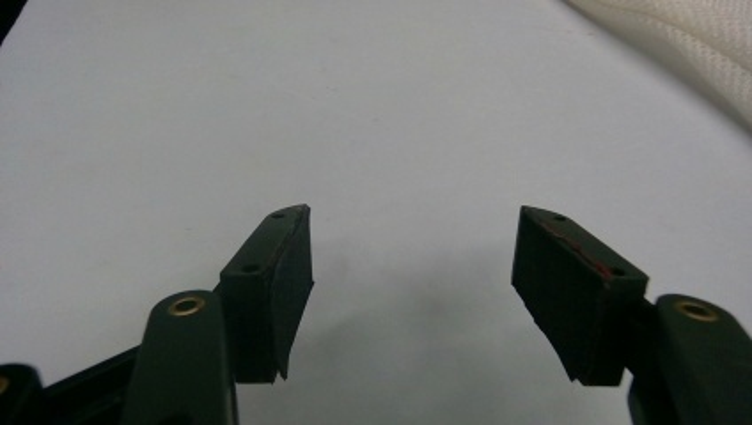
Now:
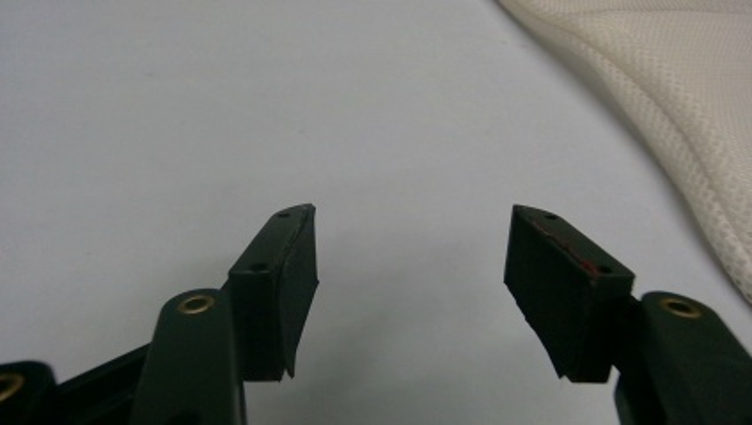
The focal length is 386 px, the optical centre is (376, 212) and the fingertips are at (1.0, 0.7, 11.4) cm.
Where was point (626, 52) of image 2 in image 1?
[712, 24]
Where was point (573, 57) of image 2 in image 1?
[649, 39]
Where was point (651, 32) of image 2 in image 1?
[738, 4]
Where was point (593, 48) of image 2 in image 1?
[671, 26]
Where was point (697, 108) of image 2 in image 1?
out of view
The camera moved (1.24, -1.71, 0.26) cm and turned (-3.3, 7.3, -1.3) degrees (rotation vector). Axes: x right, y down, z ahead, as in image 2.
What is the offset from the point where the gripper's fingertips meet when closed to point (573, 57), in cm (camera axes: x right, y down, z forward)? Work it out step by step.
Match in image 1: (649, 39)
Lens distortion: small
With the camera's turn undone = (649, 39) rotated by (3.3, -7.3, 1.3) degrees = (591, 32)
Disparity in y = 32 - 57 = -25 px
Pixels from centre = 32 - 212 = -180 px
Depth = (focal length * move down - pixels from centre * move ahead) / disparity = (386 * (-1.71) - (-180) * 0.26) / (-25) = (-660.06 - (-46.8)) / (-25) = -613.26 / (-25) = 24.5 cm
Right of the camera ~ 12.7 cm
Down from the camera ~ -10.0 cm
From the fingertips = (right, down, depth) - fingertips = (12.7, -10.0, 24.5) - (1.0, 0.7, 11.4) = (11.7, -10.7, 13.1) cm
Between the fingers? no
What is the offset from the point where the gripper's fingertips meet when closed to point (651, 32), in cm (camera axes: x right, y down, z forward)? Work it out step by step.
Match in image 1: (738, 4)
Lens distortion: small, but there's too little parallax to triangulate reliably
Depth ~ 24.4 cm
Right of the camera ~ 17.6 cm
Down from the camera ~ -11.5 cm
From the fingertips = (right, down, depth) - fingertips = (17.6, -11.5, 24.4) - (1.0, 0.7, 11.4) = (16.6, -12.2, 13.0) cm
Between the fingers? no
